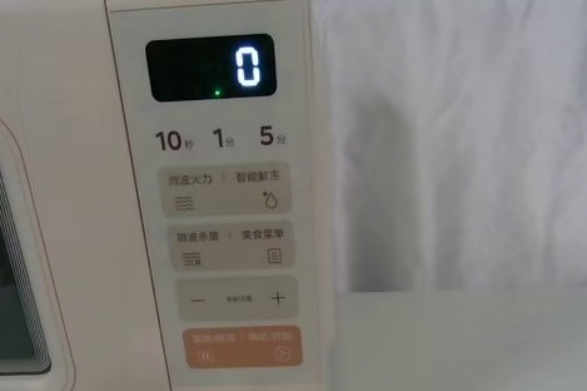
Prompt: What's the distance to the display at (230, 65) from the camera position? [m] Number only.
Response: 0.20

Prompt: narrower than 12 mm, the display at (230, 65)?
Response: no

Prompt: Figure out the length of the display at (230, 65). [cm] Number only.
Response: 5

